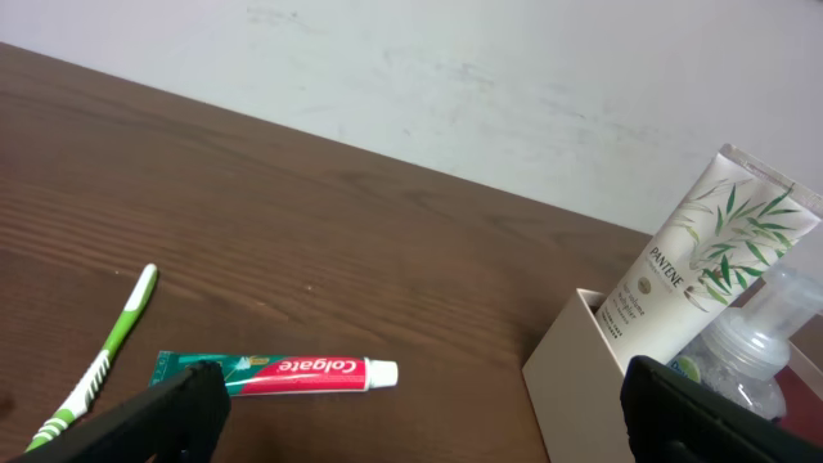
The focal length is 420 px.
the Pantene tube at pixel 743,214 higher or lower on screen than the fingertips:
higher
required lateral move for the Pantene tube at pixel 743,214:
right
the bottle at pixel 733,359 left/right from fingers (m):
0.183 to the right
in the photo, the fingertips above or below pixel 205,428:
above
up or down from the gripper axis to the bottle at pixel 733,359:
down
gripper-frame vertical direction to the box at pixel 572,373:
down
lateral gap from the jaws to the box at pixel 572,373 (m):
0.104 to the right
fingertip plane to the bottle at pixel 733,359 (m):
0.111
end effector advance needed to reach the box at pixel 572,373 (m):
0.134
